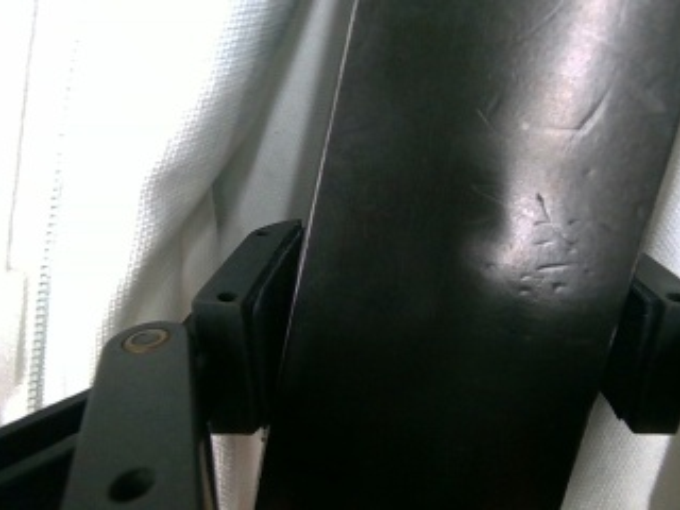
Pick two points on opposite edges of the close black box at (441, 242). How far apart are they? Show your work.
True span ≈ 4.6 cm
Edges: (313, 216), (628, 280)
Span in pixels = sqrt((628 - 313)^2 + (280 - 216)^2) = 321 px
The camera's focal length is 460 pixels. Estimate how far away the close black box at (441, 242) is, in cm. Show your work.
Distance from the camera = focal length * true span / span in pixels = 460 * 4.6 / 321 = 6.6 cm
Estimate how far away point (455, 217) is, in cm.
6.4
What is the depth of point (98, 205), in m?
0.08
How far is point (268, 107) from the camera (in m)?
0.12
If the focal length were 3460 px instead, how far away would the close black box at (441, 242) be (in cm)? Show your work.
Distance from the camera = focal length * true span / span in pixels = 3460 * 4.6 / 321 = 49.6 cm
